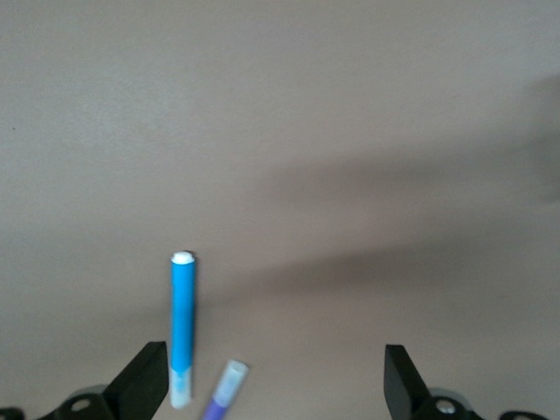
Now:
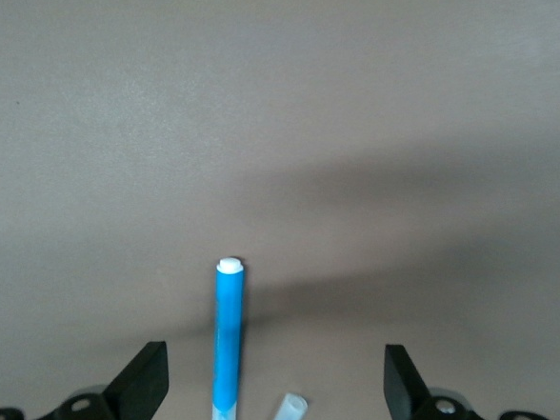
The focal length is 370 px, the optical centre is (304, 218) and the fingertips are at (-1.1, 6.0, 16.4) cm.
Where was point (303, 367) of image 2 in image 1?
[244, 339]
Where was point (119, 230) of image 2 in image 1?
[96, 228]
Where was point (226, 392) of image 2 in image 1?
[181, 358]
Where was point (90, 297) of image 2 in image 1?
[71, 283]
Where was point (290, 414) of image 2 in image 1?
[233, 376]
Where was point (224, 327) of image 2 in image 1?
[178, 307]
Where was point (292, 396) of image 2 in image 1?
[235, 362]
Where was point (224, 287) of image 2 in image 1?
[178, 275]
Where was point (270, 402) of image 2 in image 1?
[217, 366]
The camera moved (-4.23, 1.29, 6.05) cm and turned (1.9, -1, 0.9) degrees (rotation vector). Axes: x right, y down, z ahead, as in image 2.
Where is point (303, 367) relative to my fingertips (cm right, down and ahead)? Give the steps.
Same point in image 1: (244, 339)
Lens distortion: small
Without the rotation = (244, 339) rotated by (-1.9, 1, -0.9) degrees = (252, 353)
Disparity in x = 252 - 303 = -51 px
Pixels from centre = 252 - 304 = -52 px
Depth = (focal length * move right - pixels from centre * move ahead) / disparity = (370 * (-4.23) - (-52) * 6.05) / (-51) = (-1565.1 - (-314.6)) / (-51) = -1250.5 / (-51) = 24.5 cm
Right of the camera = (x - centre x) * depth / focal length = (303 - 304) * 24.5 / 370 = -0.1 cm
Down from the camera = (y - centre y) * depth / focal length = (367 - 218) * 24.5 / 370 = 9.9 cm
From the fingertips = (right, down, depth) - fingertips = (-0.1, 9.9, 24.5) - (-1.1, 6.0, 16.4) = (1.0, 3.9, 8.1) cm
Between the fingers? no
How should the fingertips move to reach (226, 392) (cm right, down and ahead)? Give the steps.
Same point in image 1: (181, 358)
Lens distortion: small
Without the rotation = (181, 358) rotated by (-1.9, 1, -0.9) degrees = (189, 373)
Disparity in x = 189 - 226 = -37 px
Pixels from centre = 189 - 304 = -115 px
Depth = (focal length * move right - pixels from centre * move ahead) / disparity = (370 * (-4.23) - (-115) * 6.05) / (-37) = (-1565.1 - (-695.75)) / (-37) = -869.35 / (-37) = 23.5 cm
Right of the camera = (x - centre x) * depth / focal length = (226 - 304) * 23.5 / 370 = -5.0 cm
Down from the camera = (y - centre y) * depth / focal length = (392 - 218) * 23.5 / 370 = 11.1 cm
From the fingertips = (right, down, depth) - fingertips = (-5.0, 11.1, 23.5) - (-1.1, 6.0, 16.4) = (-3.9, 5.1, 7.1) cm
Between the fingers? no
